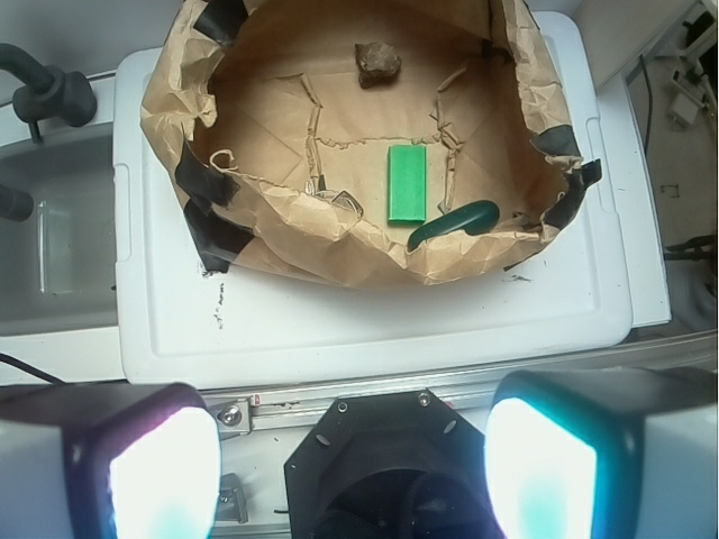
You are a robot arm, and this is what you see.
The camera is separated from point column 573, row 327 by 30 cm.
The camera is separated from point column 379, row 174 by 30 cm.
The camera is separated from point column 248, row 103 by 31 cm.
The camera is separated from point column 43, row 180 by 33 cm.
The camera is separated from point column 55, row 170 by 33 cm.
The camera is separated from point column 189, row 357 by 30 cm.
